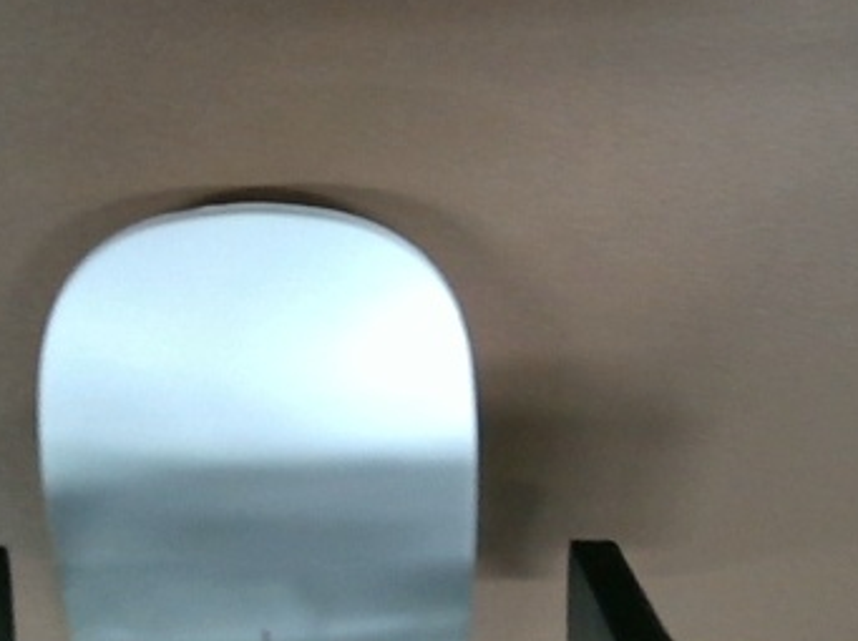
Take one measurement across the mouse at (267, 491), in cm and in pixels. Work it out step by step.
Actual span ~ 6.1 cm
Edges: (44, 491), (476, 491)
Span in the image = 476 - 44 = 432 px
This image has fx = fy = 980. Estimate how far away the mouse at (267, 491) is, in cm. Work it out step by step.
Depth = focal length * actual span / span in the image = 980 * 6.1 / 432 = 13.8 cm
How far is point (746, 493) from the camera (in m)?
0.158
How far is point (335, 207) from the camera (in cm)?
13.3
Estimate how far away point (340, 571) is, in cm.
14.2
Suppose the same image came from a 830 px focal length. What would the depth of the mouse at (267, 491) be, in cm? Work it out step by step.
Depth = focal length * actual span / span in the image = 830 * 6.1 / 432 = 11.7 cm
